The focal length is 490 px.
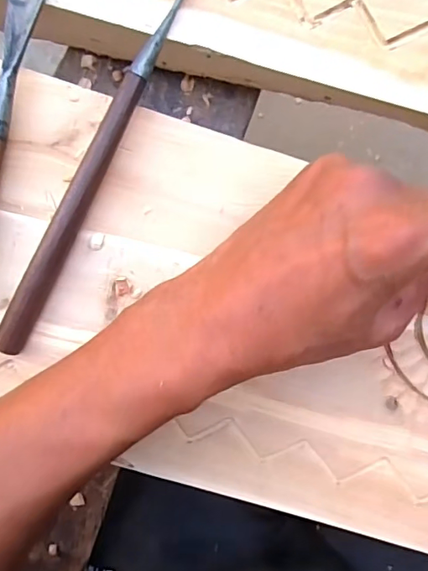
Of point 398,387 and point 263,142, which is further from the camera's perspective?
point 263,142

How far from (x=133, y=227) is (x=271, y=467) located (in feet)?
0.527

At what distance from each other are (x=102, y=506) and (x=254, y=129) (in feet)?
2.308

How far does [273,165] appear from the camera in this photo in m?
0.276

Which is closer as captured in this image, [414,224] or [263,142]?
[414,224]

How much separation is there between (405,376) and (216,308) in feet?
0.431

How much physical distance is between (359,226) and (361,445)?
0.499 feet

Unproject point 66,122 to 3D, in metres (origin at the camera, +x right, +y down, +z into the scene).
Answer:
(-0.086, -0.095, 0.284)

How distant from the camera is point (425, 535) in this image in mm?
280

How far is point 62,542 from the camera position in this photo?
1.193 ft

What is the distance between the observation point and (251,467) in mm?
286

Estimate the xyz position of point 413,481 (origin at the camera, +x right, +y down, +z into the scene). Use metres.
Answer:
(0.111, 0.110, 0.280)

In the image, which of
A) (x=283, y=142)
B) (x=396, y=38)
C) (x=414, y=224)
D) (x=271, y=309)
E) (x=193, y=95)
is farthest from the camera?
(x=283, y=142)

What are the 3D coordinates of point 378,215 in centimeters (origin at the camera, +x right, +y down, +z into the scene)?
(5.9, -2.5, 17.9)

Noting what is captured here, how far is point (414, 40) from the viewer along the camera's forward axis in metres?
0.267

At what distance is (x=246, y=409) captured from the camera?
0.283 m

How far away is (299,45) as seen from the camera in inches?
10.51

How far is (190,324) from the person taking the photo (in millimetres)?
213

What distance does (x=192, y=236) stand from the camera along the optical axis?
0.285 metres

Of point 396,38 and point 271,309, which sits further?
point 396,38

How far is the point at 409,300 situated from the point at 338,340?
3.8cm

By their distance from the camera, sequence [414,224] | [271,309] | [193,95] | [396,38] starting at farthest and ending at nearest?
[193,95] → [396,38] → [271,309] → [414,224]

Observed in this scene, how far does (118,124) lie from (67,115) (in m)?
0.039
